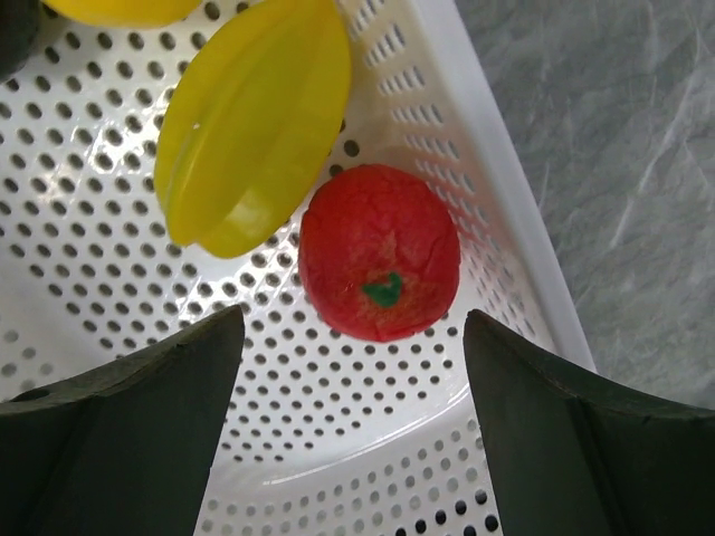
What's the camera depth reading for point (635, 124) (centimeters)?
19.4 centimeters
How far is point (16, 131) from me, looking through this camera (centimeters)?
18.4 centimeters
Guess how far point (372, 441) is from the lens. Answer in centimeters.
26.1 centimeters
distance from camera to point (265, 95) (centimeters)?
12.9 centimeters
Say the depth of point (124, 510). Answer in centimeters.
8.0 centimeters
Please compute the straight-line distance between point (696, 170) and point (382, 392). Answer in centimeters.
19.1 centimeters
